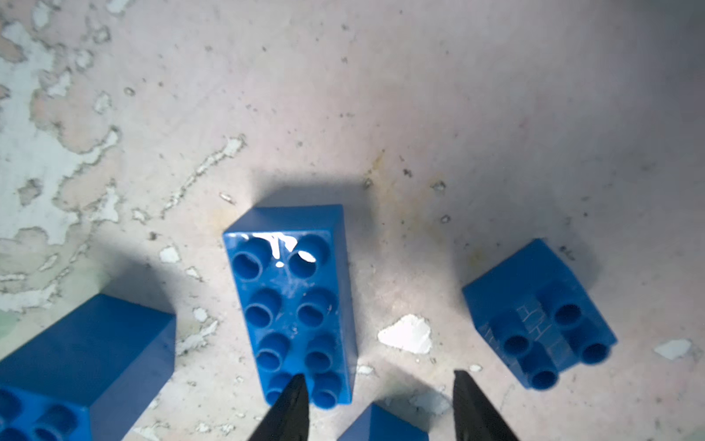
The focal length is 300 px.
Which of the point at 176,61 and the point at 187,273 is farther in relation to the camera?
the point at 187,273

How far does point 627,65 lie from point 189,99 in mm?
126

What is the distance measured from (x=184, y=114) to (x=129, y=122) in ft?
0.06

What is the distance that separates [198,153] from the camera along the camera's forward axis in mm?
101

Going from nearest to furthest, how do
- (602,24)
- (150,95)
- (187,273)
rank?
(602,24) → (150,95) → (187,273)

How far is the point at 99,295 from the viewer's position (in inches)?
4.94

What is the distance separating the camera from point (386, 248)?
0.10m

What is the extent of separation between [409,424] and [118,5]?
0.17 metres

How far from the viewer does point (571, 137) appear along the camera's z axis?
84mm

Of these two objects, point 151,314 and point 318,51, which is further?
point 151,314

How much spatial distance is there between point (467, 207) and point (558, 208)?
29 mm

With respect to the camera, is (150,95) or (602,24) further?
(150,95)

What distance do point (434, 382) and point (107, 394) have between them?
0.374ft

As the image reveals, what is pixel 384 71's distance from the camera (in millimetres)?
84

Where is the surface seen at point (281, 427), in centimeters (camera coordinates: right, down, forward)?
(-1.7, 4.6, 7.4)

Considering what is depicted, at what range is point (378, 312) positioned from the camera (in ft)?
0.37

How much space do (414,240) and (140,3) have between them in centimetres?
10.4

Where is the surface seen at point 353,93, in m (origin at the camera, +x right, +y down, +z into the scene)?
(0.001, -0.035, 0.088)

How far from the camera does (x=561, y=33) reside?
7.5cm

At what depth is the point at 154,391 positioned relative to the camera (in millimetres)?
123

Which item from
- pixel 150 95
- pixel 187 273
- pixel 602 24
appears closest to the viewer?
pixel 602 24

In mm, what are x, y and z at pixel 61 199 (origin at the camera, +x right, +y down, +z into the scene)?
(-103, -7, 113)

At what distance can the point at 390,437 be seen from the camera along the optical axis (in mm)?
123
